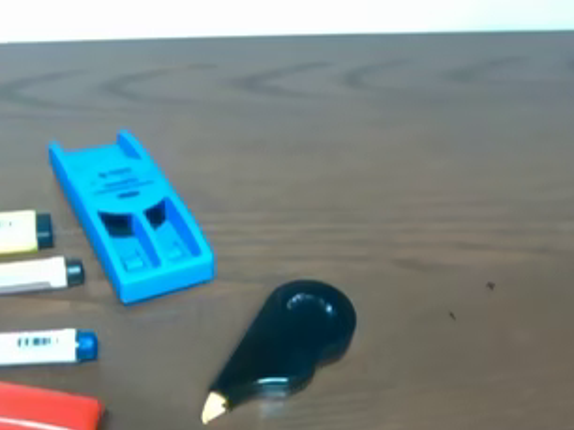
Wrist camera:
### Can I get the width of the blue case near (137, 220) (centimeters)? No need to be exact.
5cm

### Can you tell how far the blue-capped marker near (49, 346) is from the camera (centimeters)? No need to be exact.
28cm

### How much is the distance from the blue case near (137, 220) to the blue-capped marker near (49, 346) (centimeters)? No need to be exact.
9cm

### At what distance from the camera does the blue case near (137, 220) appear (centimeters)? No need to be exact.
33cm

